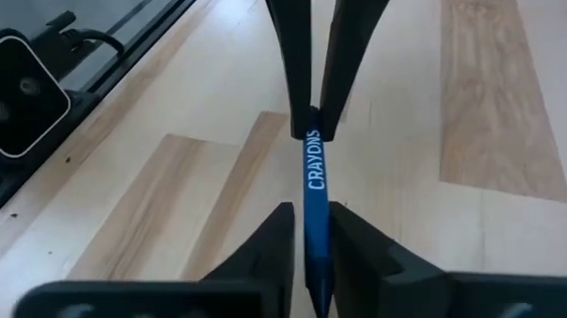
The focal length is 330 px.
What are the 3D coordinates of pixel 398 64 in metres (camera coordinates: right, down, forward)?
(0.065, -0.053, 0.188)

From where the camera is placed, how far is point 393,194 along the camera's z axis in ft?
0.436

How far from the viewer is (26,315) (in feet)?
0.112

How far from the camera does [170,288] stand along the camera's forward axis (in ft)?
0.114

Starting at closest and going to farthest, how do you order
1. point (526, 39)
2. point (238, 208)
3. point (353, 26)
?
point (353, 26) < point (238, 208) < point (526, 39)

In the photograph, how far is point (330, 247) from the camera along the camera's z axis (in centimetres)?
9.3

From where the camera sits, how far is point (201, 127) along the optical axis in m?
0.169

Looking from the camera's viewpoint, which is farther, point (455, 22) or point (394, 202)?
point (455, 22)

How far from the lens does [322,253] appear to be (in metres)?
0.089

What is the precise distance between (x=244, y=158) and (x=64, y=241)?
8.3cm

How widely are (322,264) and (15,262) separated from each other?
125 mm

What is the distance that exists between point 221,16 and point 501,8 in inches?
7.55

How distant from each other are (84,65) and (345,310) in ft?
0.698

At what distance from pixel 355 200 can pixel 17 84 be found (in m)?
0.156

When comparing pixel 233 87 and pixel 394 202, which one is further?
pixel 233 87

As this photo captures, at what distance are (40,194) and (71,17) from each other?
0.335ft

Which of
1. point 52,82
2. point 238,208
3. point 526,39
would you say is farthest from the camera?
point 526,39

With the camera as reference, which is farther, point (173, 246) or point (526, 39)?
point (526, 39)

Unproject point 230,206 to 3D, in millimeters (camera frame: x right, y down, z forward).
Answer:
(-22, 20, 136)

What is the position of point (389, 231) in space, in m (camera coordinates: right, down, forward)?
(0.039, 0.027, 0.123)

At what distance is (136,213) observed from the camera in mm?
137

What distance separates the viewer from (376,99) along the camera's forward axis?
6.75 inches

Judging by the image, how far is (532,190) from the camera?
0.129m
